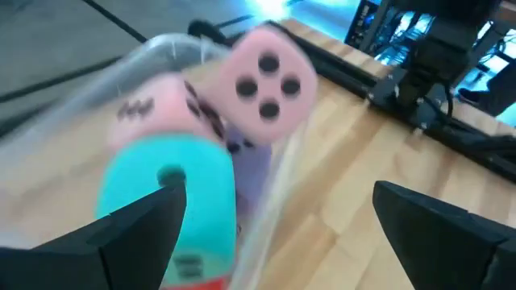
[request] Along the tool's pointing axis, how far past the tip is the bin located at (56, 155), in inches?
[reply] 8.8in more.
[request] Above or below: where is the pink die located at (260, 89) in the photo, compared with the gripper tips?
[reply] In the photo, the pink die located at (260, 89) is above the gripper tips.
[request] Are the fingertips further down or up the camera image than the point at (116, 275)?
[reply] The fingertips are further up in the camera image.
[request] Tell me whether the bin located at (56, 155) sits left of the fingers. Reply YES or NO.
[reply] YES
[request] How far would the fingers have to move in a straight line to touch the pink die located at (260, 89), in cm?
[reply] 12.0cm from the fingertips.
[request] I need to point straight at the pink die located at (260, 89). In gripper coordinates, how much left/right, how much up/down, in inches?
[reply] Move the gripper 0.4in to the left and 1.1in up.
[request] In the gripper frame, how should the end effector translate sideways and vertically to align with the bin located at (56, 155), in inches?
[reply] The sideways and vertical offset from the gripper's axis to the bin located at (56, 155) is 11.1in to the left and 2.9in down.
